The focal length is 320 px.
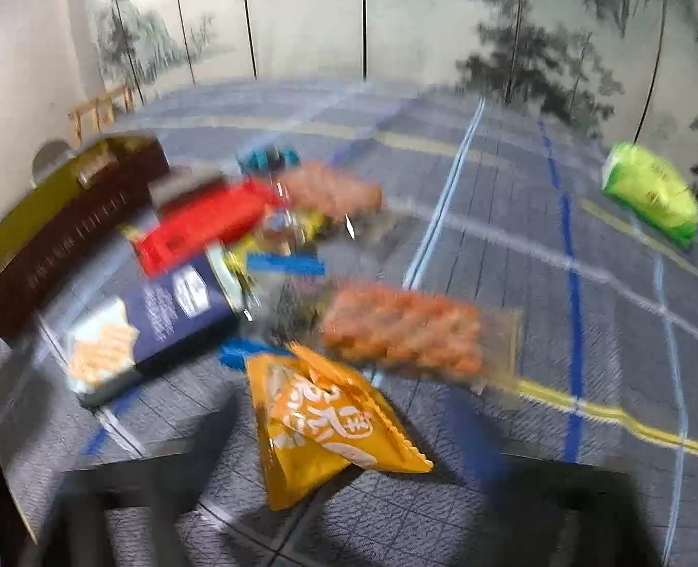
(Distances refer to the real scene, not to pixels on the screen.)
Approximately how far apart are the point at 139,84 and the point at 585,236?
2.27 metres

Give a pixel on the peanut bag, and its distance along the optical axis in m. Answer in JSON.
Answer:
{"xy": [405, 333], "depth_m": 0.137}

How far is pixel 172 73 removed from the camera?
127.8 centimetres

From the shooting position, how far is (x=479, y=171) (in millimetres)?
271

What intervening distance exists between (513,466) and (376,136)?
12.93 inches

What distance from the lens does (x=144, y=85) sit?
137.2 cm

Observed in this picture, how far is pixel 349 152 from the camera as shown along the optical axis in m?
0.29

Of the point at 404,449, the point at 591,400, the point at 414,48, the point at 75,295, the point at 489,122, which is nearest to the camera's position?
the point at 404,449

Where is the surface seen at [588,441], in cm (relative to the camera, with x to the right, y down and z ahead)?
(12.0, 7.6, 10.9)

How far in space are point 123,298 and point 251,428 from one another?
11.1 cm

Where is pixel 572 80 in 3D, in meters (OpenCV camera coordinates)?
(0.694, -0.647, 0.646)

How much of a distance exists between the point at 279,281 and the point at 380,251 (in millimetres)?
71

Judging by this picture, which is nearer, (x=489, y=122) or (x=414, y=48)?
(x=489, y=122)

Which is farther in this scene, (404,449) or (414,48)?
(414,48)

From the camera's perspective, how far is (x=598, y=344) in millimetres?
145

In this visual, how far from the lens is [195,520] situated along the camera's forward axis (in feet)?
0.31

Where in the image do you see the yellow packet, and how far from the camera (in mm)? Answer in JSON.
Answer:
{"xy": [322, 415], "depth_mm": 93}

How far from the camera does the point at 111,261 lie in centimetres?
20.1

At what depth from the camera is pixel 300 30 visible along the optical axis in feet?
2.97
